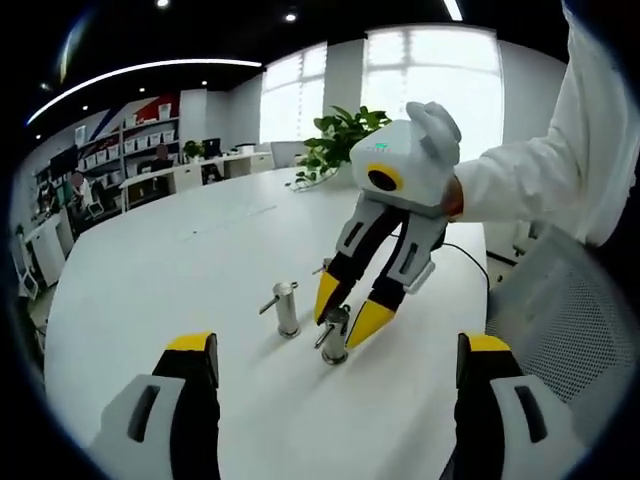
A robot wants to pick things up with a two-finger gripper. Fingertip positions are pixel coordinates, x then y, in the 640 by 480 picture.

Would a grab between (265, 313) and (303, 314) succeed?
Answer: Yes

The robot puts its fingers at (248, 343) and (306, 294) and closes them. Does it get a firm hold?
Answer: Yes

